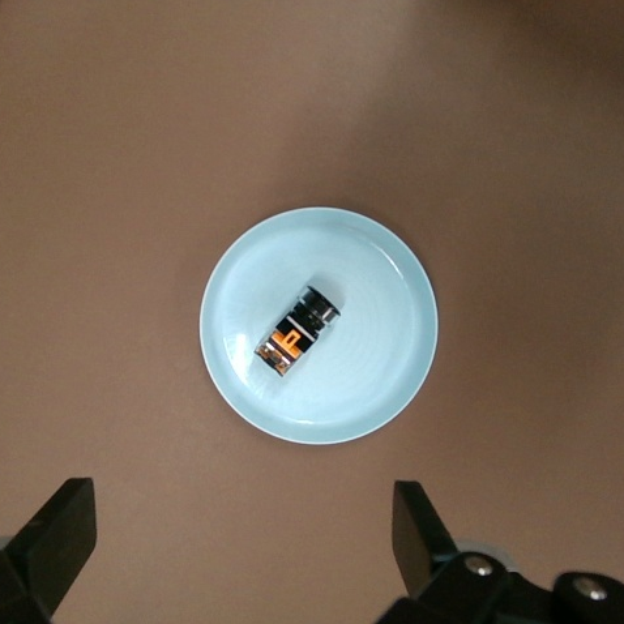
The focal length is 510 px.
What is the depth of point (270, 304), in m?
0.40
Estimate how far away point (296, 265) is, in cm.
39.8
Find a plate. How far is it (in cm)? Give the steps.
Location: (367, 364)
Endpoints: (200, 325), (436, 325)
Apparent size = 436 − 200 = 236 px
Real size ≈ 18.4 cm
Depth = focal length × real size ÷ apparent size = 510 × 18.4 ÷ 236 = 39.8 cm
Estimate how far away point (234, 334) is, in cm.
40.3
